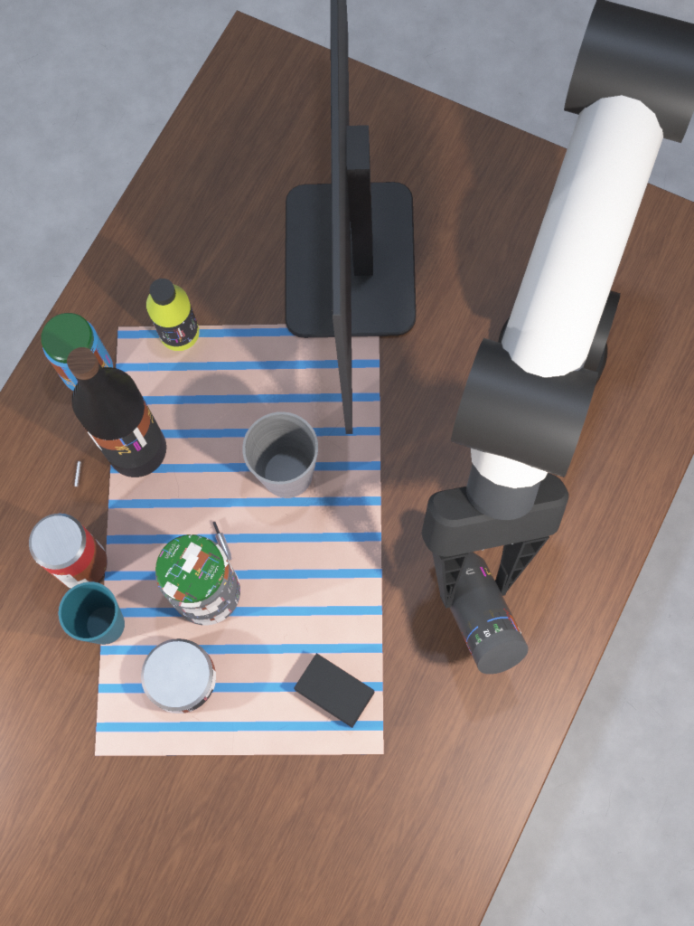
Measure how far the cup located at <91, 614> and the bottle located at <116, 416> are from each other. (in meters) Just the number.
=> 0.28
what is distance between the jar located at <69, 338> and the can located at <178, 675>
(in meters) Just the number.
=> 0.42
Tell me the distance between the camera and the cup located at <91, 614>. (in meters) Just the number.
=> 1.55
